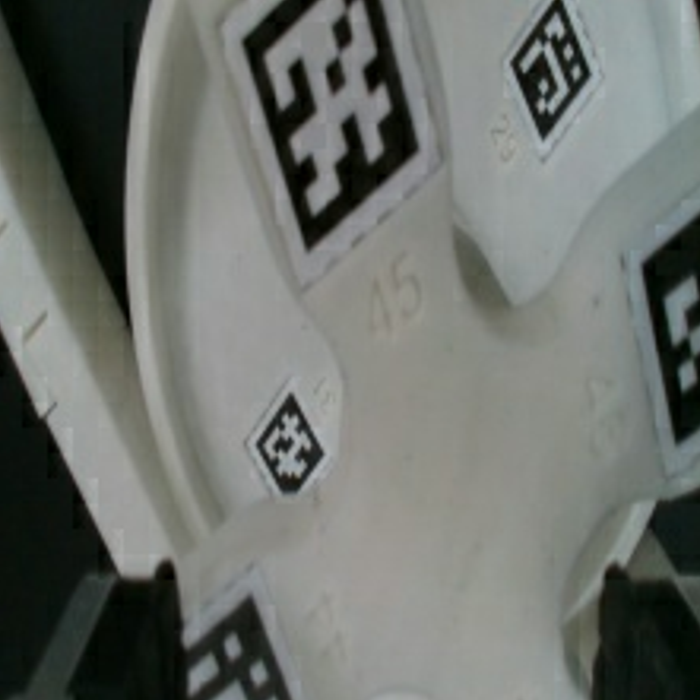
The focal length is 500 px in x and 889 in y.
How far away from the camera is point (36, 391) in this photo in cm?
17.3

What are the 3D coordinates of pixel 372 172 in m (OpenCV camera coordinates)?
(0.003, -0.016, 0.078)

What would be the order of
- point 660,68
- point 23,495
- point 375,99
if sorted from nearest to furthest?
point 375,99, point 660,68, point 23,495

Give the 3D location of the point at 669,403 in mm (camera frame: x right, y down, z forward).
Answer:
(52, 5, 82)

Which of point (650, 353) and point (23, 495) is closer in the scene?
point (650, 353)

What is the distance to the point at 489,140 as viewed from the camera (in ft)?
0.587

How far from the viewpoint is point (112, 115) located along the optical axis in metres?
0.187

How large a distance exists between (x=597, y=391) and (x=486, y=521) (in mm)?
22

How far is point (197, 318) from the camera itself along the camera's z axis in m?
0.194

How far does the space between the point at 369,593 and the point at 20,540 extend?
7.58 inches

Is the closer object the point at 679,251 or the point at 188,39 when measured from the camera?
the point at 679,251

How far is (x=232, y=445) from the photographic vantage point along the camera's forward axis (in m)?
0.202

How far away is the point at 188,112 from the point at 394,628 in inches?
5.29

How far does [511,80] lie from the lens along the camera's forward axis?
17.5 cm

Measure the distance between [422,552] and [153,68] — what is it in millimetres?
134

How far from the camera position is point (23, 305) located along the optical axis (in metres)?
0.168

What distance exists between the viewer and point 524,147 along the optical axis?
0.179 meters

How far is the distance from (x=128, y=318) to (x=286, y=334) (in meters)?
0.063

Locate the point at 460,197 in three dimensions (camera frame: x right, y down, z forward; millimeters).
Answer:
(41, -31, 182)

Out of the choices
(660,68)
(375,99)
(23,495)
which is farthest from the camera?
(23,495)

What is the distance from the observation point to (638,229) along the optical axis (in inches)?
3.07

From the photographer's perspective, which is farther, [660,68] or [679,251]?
[660,68]

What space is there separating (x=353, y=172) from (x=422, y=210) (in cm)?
1.1
